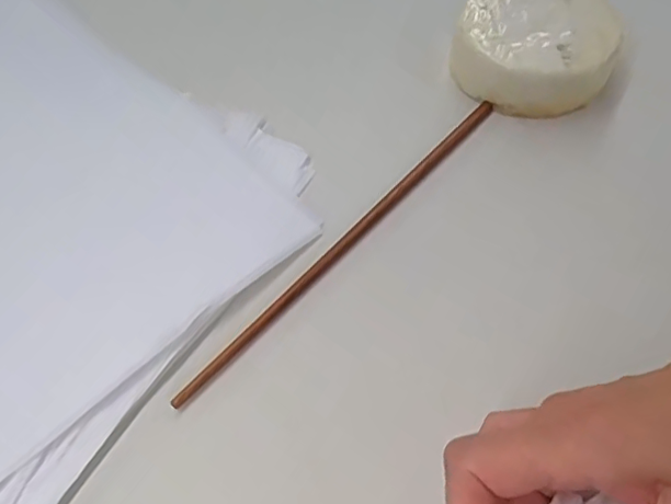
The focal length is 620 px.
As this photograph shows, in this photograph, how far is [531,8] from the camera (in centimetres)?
38.1

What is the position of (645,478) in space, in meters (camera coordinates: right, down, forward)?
(0.093, 0.068, 0.187)

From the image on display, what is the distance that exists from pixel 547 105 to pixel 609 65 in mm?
40

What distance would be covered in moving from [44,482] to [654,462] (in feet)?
0.773

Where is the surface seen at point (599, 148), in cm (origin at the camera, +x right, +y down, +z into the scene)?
(17.3, -6.8, 41.1)

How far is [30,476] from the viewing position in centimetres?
26.7

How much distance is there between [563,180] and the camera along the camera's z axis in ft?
1.421

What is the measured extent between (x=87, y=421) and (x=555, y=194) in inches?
13.12

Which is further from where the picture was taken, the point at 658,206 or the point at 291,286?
the point at 658,206

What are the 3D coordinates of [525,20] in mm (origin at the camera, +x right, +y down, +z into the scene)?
(116, -141, 380)

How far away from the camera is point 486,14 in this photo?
1.228ft

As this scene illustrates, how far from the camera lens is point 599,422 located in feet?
0.643

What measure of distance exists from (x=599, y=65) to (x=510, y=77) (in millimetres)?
49

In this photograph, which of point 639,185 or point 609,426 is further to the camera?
point 639,185

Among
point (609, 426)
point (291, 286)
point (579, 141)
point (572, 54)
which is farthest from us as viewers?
point (579, 141)

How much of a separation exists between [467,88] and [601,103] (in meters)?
0.084

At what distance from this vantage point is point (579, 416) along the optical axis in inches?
7.82

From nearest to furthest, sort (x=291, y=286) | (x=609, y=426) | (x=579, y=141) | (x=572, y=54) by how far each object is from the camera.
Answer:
(x=609, y=426) → (x=291, y=286) → (x=572, y=54) → (x=579, y=141)

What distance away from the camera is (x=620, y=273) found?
450mm

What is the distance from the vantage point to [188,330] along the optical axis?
297 mm

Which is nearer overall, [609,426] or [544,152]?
[609,426]

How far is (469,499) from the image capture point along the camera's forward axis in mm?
199
